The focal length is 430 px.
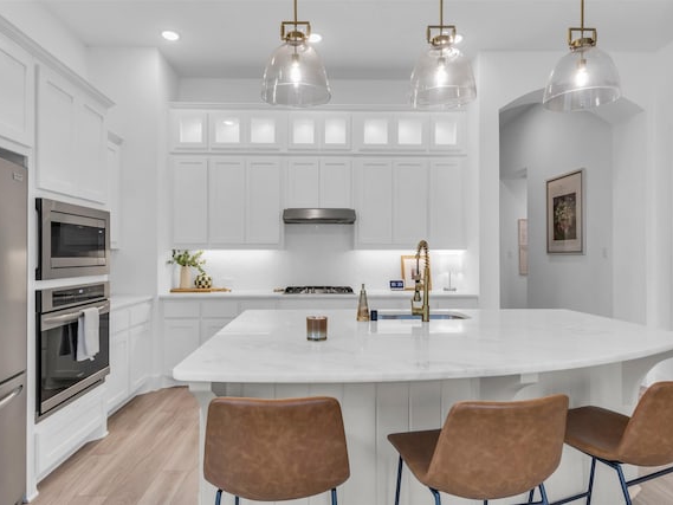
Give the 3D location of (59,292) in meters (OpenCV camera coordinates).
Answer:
(-1.54, 0.22, 2.35)

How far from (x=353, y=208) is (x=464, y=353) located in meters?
3.09

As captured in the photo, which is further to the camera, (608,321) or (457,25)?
(457,25)

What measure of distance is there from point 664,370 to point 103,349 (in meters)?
4.78

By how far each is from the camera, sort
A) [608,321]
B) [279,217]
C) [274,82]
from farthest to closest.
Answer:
[279,217]
[608,321]
[274,82]

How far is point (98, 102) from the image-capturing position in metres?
2.95

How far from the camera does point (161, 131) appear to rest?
4182 mm

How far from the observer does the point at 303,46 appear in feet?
6.35

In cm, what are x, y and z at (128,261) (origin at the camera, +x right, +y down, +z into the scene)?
(-196, 9, 400)

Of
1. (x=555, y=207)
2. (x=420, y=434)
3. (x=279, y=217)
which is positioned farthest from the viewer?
(x=555, y=207)

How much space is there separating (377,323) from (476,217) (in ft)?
8.23

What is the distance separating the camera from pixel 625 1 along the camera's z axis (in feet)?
11.2

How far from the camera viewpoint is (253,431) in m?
1.19

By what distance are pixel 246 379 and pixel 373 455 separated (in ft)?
2.35

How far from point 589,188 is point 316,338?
430 cm

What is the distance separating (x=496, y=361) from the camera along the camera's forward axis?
4.78 ft

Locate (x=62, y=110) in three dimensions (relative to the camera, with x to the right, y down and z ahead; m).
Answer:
(-1.61, -0.83, 2.49)

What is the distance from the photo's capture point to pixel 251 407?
1.17 meters

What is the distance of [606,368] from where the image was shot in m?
1.98

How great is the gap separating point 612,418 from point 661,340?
390mm

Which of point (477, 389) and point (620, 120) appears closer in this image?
point (477, 389)

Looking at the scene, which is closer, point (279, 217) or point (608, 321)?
point (608, 321)

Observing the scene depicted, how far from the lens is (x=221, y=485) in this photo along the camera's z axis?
124 centimetres
